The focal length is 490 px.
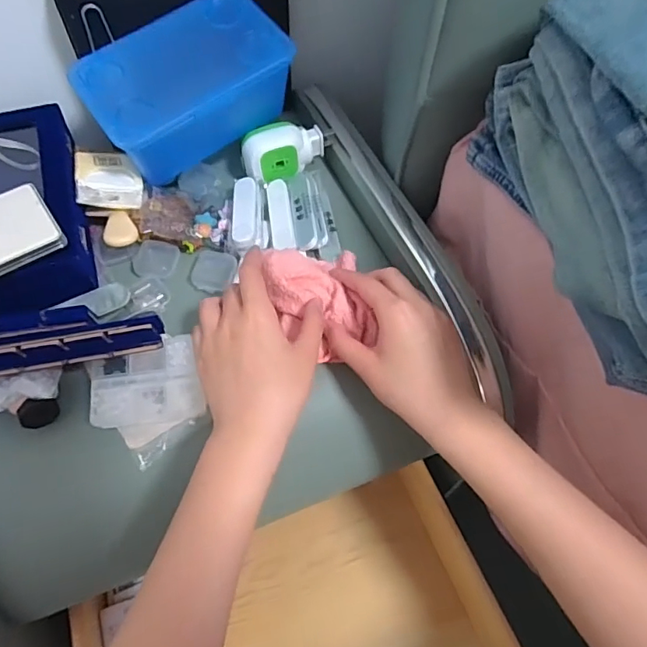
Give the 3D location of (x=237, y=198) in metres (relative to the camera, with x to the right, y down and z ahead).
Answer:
(-0.079, -0.115, 0.440)

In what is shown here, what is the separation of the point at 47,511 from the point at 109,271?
19.3cm

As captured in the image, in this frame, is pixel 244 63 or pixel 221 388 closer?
pixel 221 388

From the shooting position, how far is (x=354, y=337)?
0.38 m

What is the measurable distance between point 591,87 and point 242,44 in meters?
0.27

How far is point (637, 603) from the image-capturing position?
0.27 metres

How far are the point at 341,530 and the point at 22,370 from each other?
0.34 metres

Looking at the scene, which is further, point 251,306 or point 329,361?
point 329,361

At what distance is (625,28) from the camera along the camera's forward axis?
0.25 m

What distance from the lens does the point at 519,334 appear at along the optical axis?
411 millimetres

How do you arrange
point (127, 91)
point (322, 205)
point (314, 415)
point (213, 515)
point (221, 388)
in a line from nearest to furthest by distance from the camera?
point (213, 515)
point (221, 388)
point (127, 91)
point (322, 205)
point (314, 415)

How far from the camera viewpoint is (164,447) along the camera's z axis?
0.36m

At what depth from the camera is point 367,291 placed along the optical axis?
359 mm

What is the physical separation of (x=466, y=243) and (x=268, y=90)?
0.725 ft

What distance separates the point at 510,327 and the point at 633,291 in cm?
19.4

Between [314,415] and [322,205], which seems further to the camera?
[314,415]

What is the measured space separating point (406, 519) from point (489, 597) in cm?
10.5

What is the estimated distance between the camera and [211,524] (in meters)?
0.27

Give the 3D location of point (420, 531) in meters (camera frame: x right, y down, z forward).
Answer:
(0.096, 0.209, 0.511)

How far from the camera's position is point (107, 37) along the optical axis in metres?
0.40

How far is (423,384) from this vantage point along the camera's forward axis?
12.72 inches

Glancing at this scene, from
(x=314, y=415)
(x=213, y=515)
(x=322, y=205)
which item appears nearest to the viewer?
(x=213, y=515)

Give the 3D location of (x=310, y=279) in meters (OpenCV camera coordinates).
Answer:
(-0.011, -0.035, 0.383)
